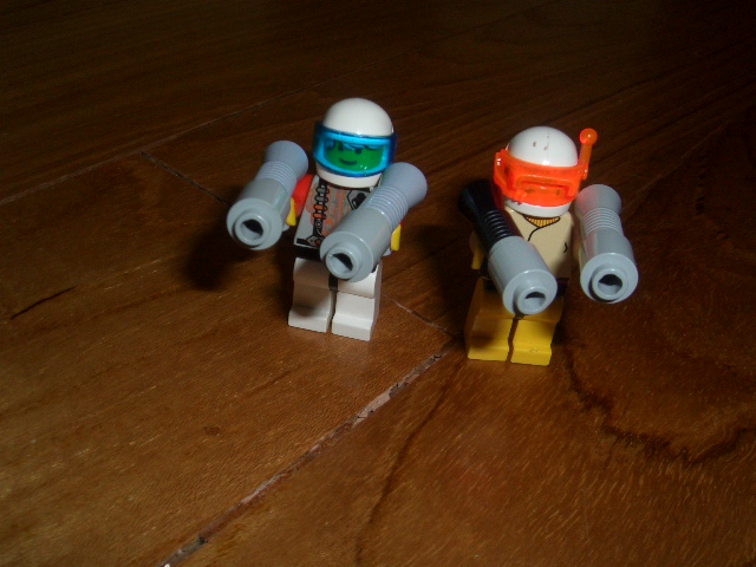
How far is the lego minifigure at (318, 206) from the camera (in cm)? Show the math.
Edges: (376, 103), (290, 326)
Actual size: about 4.0 cm
Size in pixels = sqrt((376 - 290)^2 + (326 - 103)^2) = 239 px
Focal length: about 790 px
Depth = focal length * actual size / size in pixels = 790 * 4.0 / 239 = 13.2 cm
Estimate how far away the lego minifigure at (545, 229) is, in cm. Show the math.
Edges: (547, 127), (547, 365)
Actual size: about 3.9 cm
Size in pixels = 365 - 127 = 238 px
Depth = focal length * actual size / size in pixels = 790 * 3.9 / 238 = 12.9 cm
